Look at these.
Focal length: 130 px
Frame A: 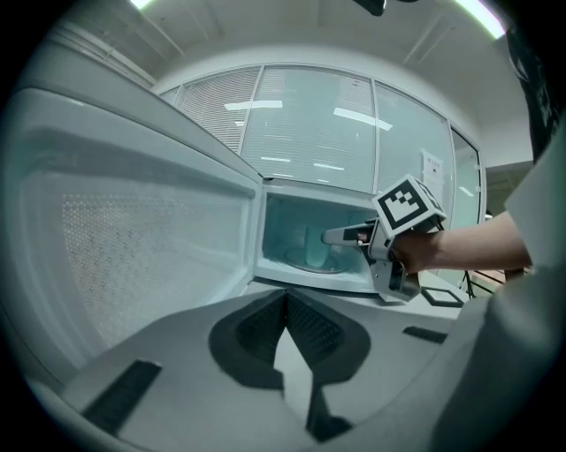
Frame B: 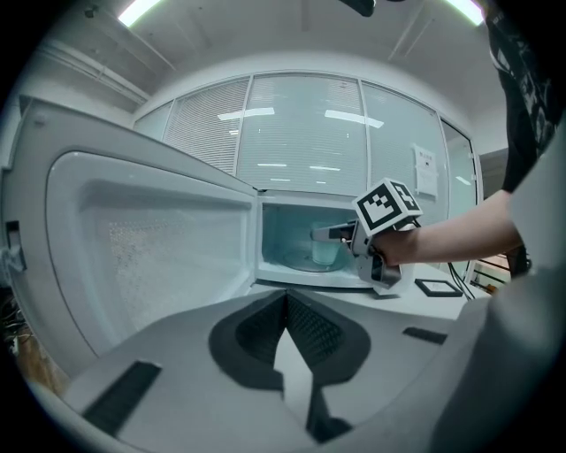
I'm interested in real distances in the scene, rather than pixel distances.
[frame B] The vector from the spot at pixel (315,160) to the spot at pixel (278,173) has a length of 31.0 cm.
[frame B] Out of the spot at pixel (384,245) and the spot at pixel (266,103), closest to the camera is the spot at pixel (384,245).
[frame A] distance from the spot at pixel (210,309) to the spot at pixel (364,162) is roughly 117.9 cm
